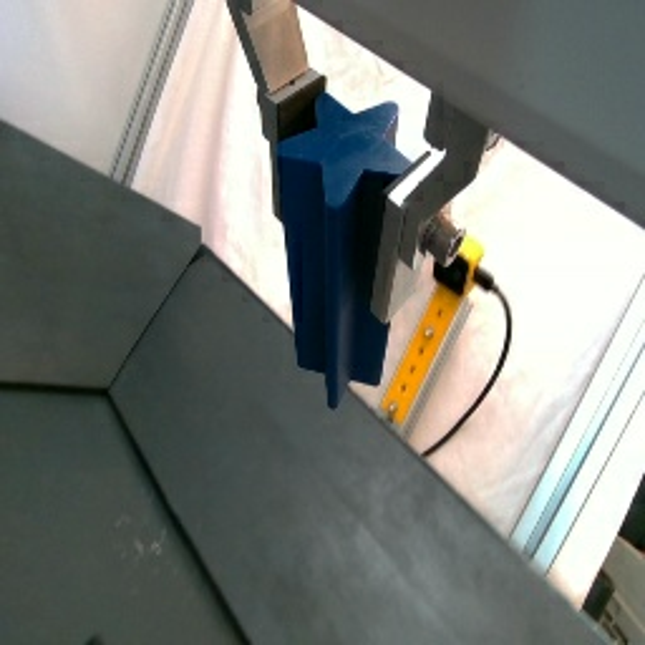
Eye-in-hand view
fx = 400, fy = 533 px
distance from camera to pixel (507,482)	44 cm.
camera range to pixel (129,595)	30 cm.
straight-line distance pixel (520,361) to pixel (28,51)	93 cm.
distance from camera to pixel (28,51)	74 cm.
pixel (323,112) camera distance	14 cm.
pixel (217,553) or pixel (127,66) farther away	Pixel (127,66).
